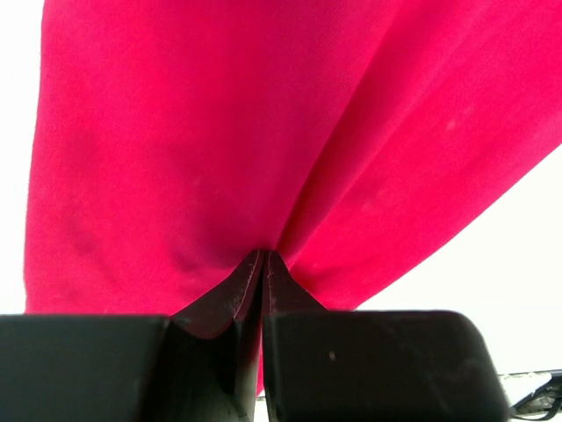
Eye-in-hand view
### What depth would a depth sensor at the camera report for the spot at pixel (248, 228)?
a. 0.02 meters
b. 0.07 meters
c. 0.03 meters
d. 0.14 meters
d. 0.14 meters

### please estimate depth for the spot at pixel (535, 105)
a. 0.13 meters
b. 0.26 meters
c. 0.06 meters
a. 0.13 meters

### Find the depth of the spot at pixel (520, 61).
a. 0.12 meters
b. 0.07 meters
a. 0.12 meters

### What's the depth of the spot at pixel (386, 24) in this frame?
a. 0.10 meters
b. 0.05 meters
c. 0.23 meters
a. 0.10 meters

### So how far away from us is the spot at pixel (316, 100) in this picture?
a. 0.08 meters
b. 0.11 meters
b. 0.11 meters

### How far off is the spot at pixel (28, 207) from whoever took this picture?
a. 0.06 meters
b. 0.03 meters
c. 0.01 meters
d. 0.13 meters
d. 0.13 meters

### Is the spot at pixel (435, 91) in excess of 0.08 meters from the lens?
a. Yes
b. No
a. Yes

